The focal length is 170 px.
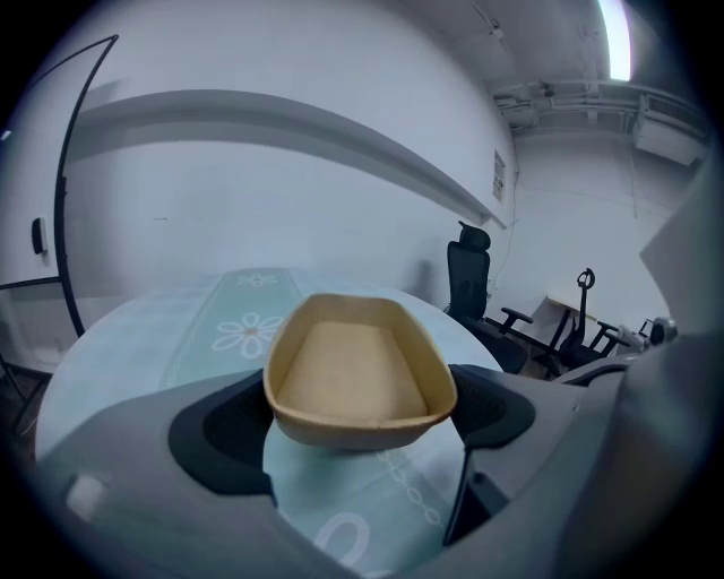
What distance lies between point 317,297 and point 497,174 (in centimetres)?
251.6

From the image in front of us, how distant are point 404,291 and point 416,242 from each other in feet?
1.315

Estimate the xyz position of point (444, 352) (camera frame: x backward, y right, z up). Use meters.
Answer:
(-0.331, 0.178, -0.140)

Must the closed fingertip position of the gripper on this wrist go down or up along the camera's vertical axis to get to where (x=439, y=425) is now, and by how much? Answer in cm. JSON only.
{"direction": "down", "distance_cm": 12.5}

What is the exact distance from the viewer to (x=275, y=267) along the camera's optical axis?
79.3cm

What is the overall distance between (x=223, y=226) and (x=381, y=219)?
863mm

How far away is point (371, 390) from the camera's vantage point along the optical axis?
0.105m

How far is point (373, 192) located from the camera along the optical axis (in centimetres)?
94.2

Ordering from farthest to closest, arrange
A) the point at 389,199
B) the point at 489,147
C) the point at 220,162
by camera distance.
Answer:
the point at 489,147 → the point at 389,199 → the point at 220,162

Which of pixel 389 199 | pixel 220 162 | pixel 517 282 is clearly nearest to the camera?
pixel 220 162

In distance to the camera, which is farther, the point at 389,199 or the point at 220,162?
the point at 389,199

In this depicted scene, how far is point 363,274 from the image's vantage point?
109.8cm

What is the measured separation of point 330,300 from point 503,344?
4.256 ft

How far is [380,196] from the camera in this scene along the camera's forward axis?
97.4 cm

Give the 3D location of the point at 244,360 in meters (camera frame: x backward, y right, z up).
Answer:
(-0.233, -0.187, -0.118)

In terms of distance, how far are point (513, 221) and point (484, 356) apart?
9.190ft

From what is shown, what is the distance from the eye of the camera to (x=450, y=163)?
3.287 feet

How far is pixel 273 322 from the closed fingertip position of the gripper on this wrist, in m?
0.317

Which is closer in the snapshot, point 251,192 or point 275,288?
point 275,288

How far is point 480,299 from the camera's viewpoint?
1132 millimetres

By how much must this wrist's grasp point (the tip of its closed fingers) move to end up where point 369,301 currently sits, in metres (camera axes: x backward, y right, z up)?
(-0.042, 0.000, 0.040)

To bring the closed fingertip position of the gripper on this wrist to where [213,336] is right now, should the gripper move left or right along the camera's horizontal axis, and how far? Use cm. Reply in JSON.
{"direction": "left", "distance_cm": 29.2}

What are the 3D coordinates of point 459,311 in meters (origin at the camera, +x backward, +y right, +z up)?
(-1.035, 0.656, -0.164)

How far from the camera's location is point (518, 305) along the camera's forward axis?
1.905 metres

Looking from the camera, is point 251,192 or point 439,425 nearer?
point 439,425

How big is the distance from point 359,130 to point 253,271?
847 mm

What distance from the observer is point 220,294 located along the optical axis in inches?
17.09
